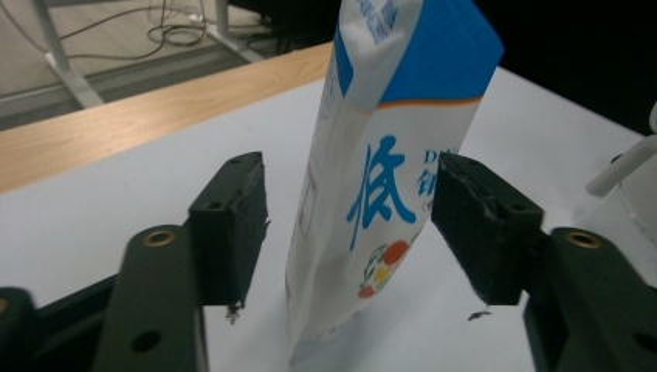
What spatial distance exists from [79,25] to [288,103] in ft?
6.51

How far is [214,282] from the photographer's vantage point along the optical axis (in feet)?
0.27

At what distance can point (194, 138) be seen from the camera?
28.9cm

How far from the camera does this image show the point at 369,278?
0.15 m

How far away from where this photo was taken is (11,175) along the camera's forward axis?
0.26 meters

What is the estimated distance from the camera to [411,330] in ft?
0.66

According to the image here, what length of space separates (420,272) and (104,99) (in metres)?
1.52

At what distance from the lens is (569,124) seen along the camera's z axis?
1.384 feet

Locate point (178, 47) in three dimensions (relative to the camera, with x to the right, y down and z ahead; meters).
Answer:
(-0.776, -0.721, 1.733)

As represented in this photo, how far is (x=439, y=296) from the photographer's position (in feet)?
0.72

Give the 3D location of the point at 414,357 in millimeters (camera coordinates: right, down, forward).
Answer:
(49, 98, 192)

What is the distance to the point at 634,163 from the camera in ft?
0.83

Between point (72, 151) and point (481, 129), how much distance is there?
0.40 meters

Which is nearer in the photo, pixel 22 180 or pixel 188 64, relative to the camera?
pixel 22 180

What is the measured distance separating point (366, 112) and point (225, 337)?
0.15 meters

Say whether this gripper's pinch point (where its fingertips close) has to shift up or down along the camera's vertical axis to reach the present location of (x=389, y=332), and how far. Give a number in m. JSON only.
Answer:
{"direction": "down", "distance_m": 0.079}

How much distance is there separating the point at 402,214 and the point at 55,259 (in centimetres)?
20.4

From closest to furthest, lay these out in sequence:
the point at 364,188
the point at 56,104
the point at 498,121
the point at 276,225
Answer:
the point at 364,188, the point at 276,225, the point at 498,121, the point at 56,104

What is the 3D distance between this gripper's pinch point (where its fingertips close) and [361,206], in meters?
0.01

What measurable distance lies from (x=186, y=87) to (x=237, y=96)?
0.06 meters

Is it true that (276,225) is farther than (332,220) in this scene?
Yes

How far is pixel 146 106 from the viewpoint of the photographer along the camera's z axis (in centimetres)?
34.1

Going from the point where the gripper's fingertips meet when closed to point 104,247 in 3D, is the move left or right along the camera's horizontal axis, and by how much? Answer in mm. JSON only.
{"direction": "left", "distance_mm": 148}

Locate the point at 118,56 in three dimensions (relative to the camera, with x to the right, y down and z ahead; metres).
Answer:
(-0.995, -0.615, 1.580)

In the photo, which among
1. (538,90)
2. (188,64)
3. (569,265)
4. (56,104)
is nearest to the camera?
(569,265)

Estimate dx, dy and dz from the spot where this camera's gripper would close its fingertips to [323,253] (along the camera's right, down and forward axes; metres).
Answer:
(-0.012, 0.018, 0.016)

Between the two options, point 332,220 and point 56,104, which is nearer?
point 332,220
